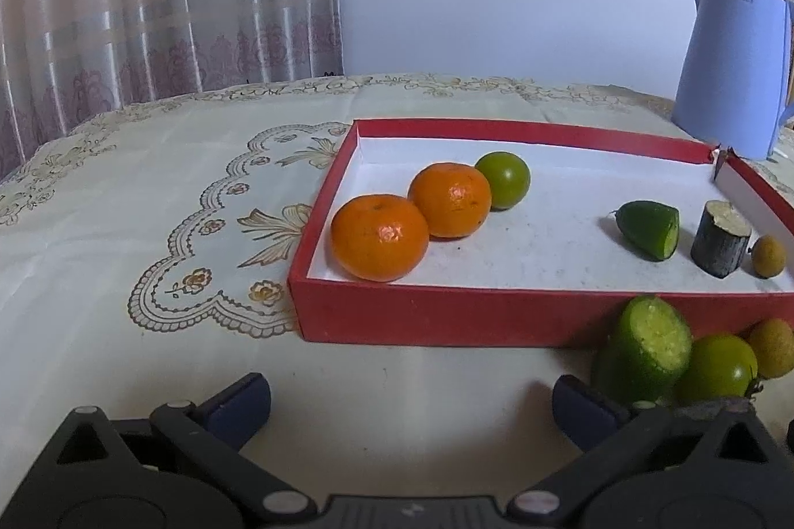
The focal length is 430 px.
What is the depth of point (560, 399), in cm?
13.1
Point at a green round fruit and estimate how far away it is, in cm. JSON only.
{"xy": [505, 171], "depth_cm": 23.9}
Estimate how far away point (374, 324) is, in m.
0.16
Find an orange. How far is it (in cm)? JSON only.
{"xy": [381, 236], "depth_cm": 18.6}
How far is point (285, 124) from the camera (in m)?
0.40
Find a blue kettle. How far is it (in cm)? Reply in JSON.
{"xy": [732, 91], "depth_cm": 37.0}
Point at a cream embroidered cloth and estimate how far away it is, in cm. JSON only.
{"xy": [125, 270], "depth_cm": 21.3}
